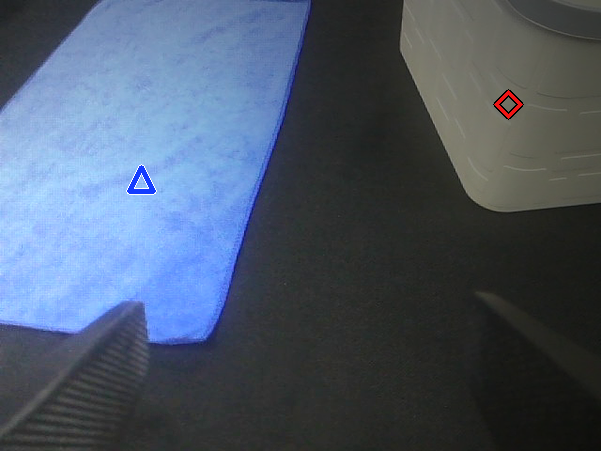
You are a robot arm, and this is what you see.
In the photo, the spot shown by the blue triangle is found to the left of the gripper.
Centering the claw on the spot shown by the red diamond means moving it 15.8 centimetres to the right and 2.0 centimetres up.
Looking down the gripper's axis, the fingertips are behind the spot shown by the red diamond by 24.9 centimetres.
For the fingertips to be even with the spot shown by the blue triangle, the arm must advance 34.8 centimetres.
